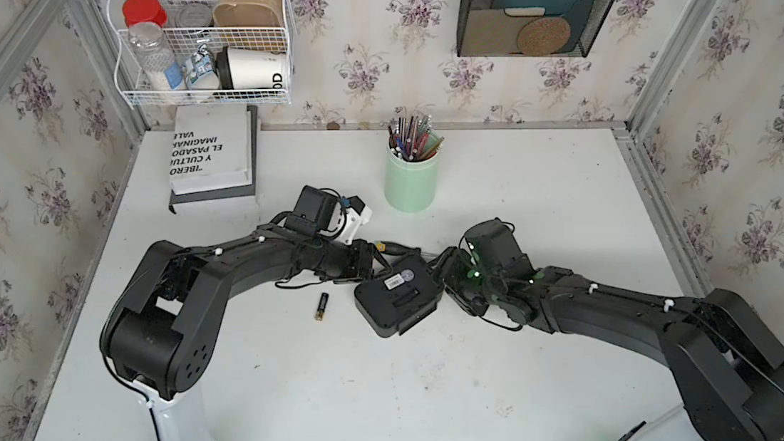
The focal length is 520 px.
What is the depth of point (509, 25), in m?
0.968
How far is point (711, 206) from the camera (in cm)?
104.2
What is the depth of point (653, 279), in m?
0.981
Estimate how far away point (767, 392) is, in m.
0.455
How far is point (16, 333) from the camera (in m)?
0.843
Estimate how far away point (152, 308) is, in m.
0.509
